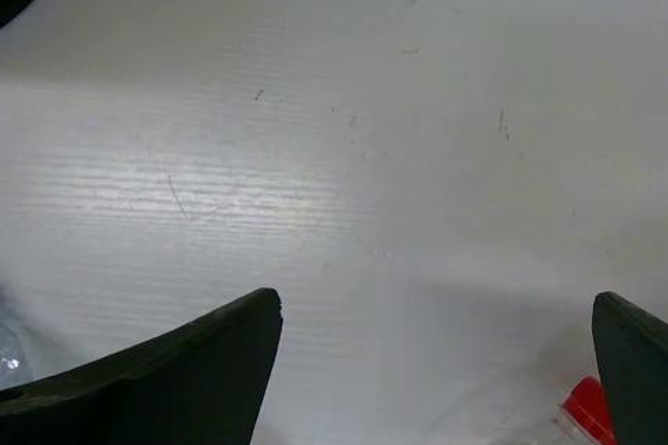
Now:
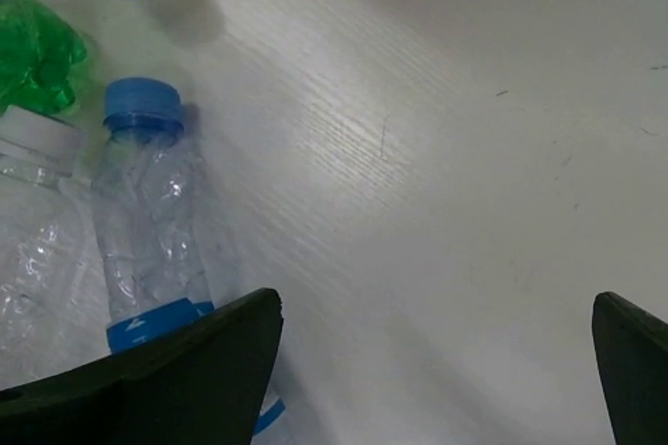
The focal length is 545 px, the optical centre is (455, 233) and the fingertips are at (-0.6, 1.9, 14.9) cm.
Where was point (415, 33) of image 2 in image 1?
[148, 88]
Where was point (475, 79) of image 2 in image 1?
[227, 97]
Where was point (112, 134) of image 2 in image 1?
out of view
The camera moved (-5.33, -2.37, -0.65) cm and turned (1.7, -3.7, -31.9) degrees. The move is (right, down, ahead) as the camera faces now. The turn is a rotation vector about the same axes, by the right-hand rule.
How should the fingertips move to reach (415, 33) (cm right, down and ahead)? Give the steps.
In image 1: (148, 88)
Lens distortion: small
Without the rotation = (148, 88) rotated by (-1.7, 3.7, 31.9) degrees = (307, -17)
Parallax in x = 307 − 415 = -108 px
Pixels from centre = 307 − 455 = -148 px
Depth = (focal length × move right − pixels from centre × move ahead) / parallax = (545 × (-5.33) − (-148) × (-0.65)) / (-108) = (-2904.85 − 96.2) / (-108) = -3001.05 / (-108) = 27.8 cm
Right of the camera = (x − centre x) × depth / focal length = (415 − 455) × 27.8 / 545 = -2.0 cm
Down from the camera = (y − centre y) × depth / focal length = (33 − 233) × 27.8 / 545 = -10.2 cm
From the fingertips = (right, down, depth) − fingertips = (-2.0, -10.2, 27.8) − (-0.6, 1.9, 14.9) = (-1.4, -12.1, 12.9) cm
Would the fingertips close on that exact spot? no
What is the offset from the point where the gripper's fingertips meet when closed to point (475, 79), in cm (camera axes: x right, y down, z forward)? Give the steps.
In image 1: (227, 97)
Lens distortion: small
Without the rotation = (227, 97) rotated by (-1.7, 3.7, 31.9) degrees = (365, 28)
Parallax in x = 365 − 475 = -110 px
Pixels from centre = 365 − 455 = -90 px
Depth = (focal length × move right − pixels from centre × move ahead) / parallax = (545 × (-5.33) − (-90) × (-0.65)) / (-110) = (-2904.85 − 58.5) / (-110) = -2963.35 / (-110) = 26.9 cm
Right of the camera = (x − centre x) × depth / focal length = (475 − 455) × 26.9 / 545 = 1.0 cm
Down from the camera = (y − centre y) × depth / focal length = (79 − 233) × 26.9 / 545 = -7.6 cm
From the fingertips = (right, down, depth) − fingertips = (1.0, -7.6, 26.9) − (-0.6, 1.9, 14.9) = (1.6, -9.5, 12.0) cm
Would the fingertips close on that exact spot? no
